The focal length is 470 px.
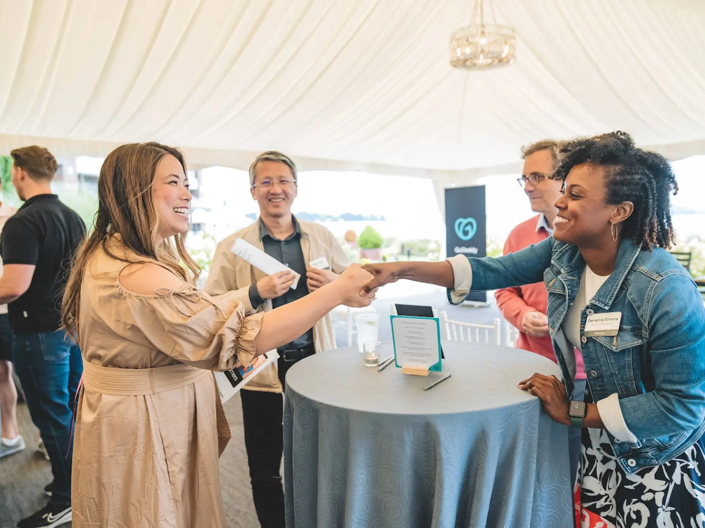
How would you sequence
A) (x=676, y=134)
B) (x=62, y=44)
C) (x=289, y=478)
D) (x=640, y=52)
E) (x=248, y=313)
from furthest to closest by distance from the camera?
(x=676, y=134), (x=640, y=52), (x=62, y=44), (x=248, y=313), (x=289, y=478)

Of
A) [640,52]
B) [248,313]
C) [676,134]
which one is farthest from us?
[676,134]

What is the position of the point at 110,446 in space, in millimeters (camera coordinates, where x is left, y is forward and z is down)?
(651, 1276, 491)

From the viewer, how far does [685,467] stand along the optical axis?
1174 mm

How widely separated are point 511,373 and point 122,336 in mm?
1192

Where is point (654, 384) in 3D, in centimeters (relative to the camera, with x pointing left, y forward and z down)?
(-78, 117, 31)

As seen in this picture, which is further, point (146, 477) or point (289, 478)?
point (289, 478)

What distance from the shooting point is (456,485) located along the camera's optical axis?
123cm

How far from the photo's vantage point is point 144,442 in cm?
128

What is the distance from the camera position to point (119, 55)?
3.84 meters

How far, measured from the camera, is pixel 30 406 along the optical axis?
255cm

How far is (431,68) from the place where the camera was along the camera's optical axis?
5.45m

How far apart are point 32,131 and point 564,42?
542 cm

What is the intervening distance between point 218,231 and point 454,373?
6.22 meters

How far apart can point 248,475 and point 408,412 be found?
223 centimetres

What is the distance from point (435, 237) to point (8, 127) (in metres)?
8.58

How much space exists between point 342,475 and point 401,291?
31.7 feet

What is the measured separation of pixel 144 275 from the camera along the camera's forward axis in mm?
1195

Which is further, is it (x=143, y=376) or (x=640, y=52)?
(x=640, y=52)

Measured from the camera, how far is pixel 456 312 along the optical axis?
8593 millimetres

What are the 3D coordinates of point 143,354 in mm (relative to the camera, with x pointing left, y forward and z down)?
(562, 1277, 245)

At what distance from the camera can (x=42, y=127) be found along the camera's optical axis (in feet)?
15.7
